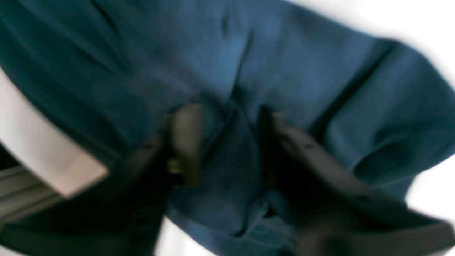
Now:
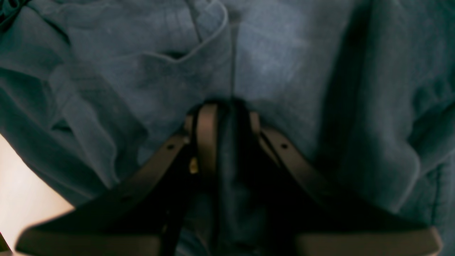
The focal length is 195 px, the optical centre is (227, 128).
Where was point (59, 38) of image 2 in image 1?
out of view
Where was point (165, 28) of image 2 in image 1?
out of view
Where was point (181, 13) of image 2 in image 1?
out of view
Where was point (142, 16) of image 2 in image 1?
out of view
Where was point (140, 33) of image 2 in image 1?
out of view
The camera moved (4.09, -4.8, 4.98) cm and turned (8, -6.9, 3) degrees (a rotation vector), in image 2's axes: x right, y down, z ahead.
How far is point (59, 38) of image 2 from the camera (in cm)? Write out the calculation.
Same point in image 1: out of view, so can't triangulate
Depth by eye ≈ 12.3 cm
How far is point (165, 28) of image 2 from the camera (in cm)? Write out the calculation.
Same point in image 1: out of view, so can't triangulate
Depth by eye ≈ 10.7 cm
